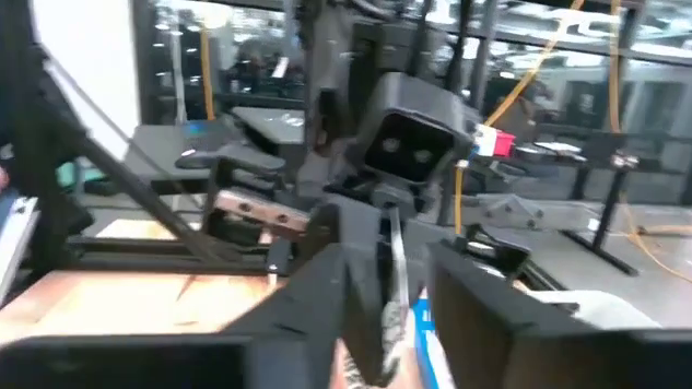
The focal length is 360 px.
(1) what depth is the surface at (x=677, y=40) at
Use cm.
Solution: From the viewpoint of this photo, the surface at (x=677, y=40) is 359 centimeters away.
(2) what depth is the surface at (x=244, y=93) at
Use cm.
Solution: From the viewpoint of this photo, the surface at (x=244, y=93) is 336 centimeters away.
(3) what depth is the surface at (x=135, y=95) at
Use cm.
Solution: From the viewpoint of this photo, the surface at (x=135, y=95) is 307 centimeters away.
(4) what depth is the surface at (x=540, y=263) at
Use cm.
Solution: From the viewpoint of this photo, the surface at (x=540, y=263) is 253 centimeters away.
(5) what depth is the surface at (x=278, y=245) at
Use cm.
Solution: From the viewpoint of this photo, the surface at (x=278, y=245) is 58 centimeters away.
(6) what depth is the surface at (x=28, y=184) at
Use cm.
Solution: From the viewpoint of this photo, the surface at (x=28, y=184) is 46 centimeters away.
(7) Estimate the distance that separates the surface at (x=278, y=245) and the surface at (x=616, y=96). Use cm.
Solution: The surface at (x=616, y=96) lies at a distance from the surface at (x=278, y=245) of about 400 centimeters.
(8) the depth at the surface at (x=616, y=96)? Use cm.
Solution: Relative to the camera, the surface at (x=616, y=96) sits at a depth of 333 centimeters.
